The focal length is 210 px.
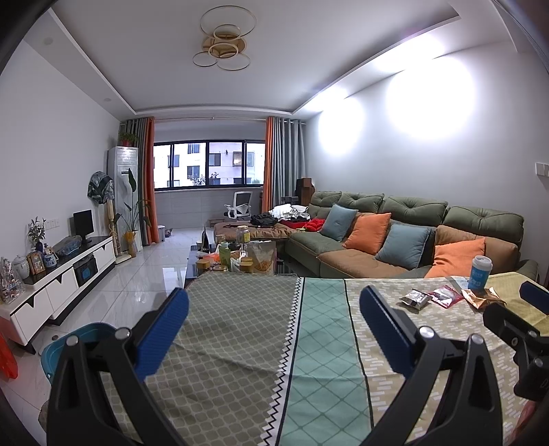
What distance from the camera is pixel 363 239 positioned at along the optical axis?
1780mm

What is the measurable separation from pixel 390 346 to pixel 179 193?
15.375 feet

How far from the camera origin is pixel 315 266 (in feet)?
6.108

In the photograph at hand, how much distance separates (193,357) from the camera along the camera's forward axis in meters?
0.198

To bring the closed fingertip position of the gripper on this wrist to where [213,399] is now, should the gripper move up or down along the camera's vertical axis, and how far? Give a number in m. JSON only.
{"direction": "down", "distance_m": 0.130}

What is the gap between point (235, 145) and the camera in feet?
14.512

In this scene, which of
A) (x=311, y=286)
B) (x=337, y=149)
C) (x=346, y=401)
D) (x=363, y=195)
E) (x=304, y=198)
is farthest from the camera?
(x=304, y=198)

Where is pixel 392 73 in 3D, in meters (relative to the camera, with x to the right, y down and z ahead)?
(1.331, -1.771, 1.635)

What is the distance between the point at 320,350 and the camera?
0.229 m

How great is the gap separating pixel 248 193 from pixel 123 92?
120.55 inches

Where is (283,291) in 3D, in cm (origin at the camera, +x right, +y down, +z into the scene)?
(1.6, 11.5, 37.3)

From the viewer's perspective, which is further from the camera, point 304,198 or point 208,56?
point 304,198

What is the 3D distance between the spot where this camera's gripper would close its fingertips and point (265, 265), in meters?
1.074

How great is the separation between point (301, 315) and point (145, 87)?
10.112ft

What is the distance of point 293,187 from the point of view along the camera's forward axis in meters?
3.875

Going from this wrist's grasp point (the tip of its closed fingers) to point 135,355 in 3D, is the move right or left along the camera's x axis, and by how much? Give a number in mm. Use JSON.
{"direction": "left", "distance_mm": 51}

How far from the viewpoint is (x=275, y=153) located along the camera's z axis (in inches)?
143.28

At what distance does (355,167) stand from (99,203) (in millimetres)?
3630

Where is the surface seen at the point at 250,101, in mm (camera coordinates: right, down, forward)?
(-389, -2026, 2916)

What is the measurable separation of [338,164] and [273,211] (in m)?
1.216

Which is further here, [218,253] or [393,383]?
[218,253]

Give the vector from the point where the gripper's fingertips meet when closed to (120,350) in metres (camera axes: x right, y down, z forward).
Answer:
(-0.053, 0.007, -0.082)

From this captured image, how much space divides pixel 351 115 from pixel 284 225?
72.10 inches

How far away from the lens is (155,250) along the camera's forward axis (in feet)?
9.499

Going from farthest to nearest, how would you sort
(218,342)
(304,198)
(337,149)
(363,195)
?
(304,198) > (337,149) > (363,195) > (218,342)

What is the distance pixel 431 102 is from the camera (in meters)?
1.310

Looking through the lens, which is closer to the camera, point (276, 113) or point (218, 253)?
point (218, 253)
